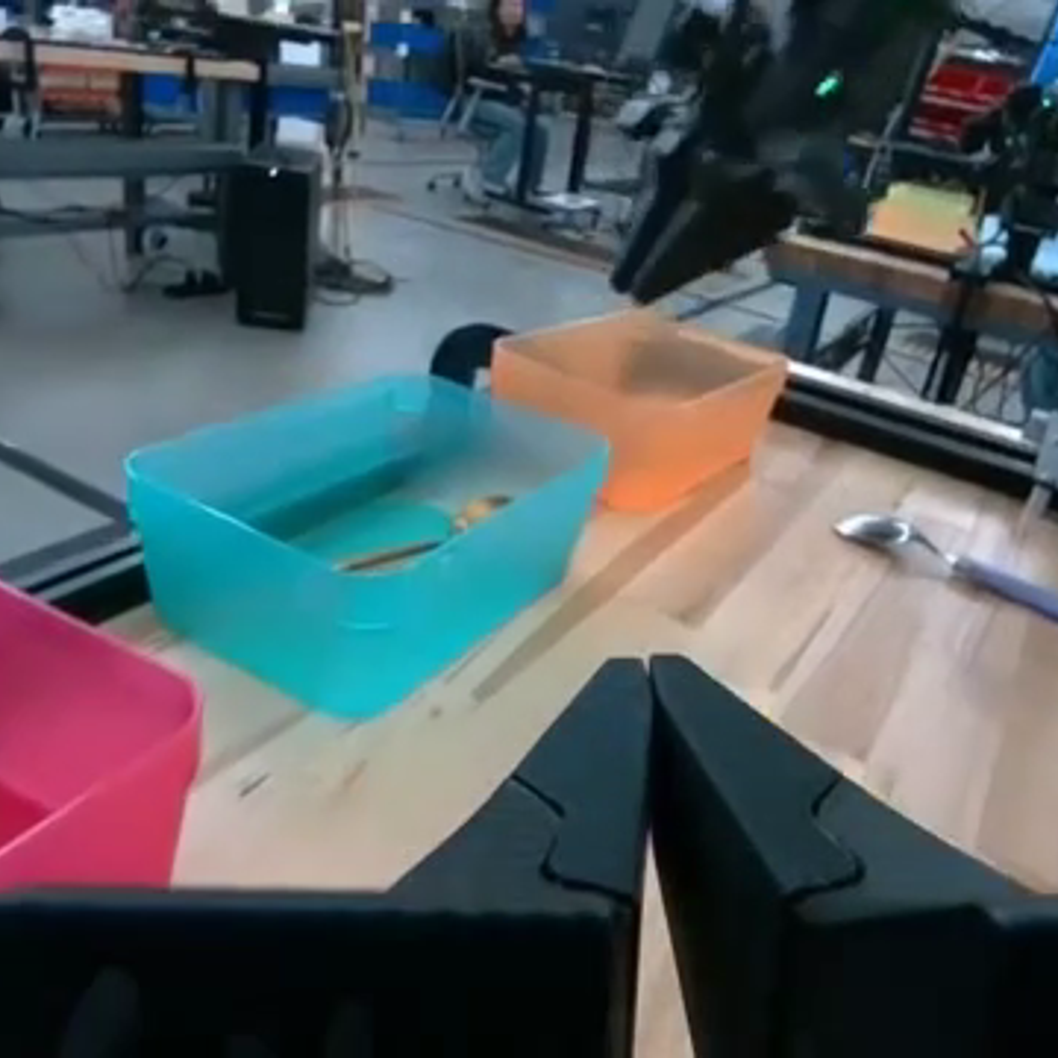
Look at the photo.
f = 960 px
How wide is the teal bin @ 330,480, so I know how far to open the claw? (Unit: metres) 0.189 metres
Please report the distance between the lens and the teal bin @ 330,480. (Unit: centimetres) 45.8 centimetres
